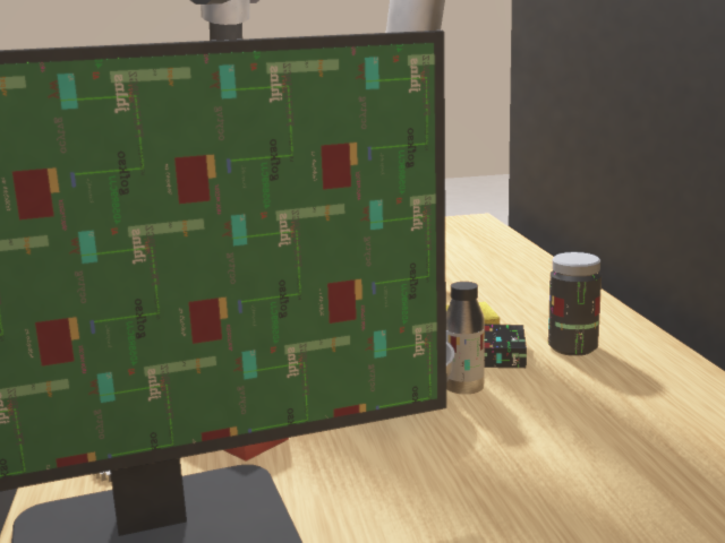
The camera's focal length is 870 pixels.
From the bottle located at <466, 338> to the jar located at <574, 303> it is 168 millimetres.
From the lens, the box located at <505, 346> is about 1014 millimetres away.
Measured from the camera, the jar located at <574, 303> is 1023 millimetres away.
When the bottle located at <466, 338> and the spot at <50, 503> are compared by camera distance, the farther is the bottle located at <466, 338>.
